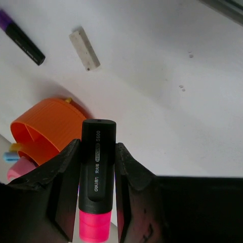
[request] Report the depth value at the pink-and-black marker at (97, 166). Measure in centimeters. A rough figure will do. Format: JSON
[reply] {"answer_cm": 14}
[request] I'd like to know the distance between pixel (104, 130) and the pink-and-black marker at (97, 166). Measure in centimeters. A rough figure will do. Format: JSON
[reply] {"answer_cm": 3}
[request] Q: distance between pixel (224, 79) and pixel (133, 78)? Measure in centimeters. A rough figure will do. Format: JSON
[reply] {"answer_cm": 11}
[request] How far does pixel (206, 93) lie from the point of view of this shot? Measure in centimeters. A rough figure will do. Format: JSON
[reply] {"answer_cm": 23}
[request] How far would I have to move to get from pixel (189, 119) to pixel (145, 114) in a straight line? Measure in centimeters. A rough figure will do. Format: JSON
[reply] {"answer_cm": 6}
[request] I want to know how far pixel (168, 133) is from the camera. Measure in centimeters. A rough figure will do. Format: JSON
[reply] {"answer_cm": 30}
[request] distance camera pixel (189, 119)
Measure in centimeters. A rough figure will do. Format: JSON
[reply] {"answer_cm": 27}
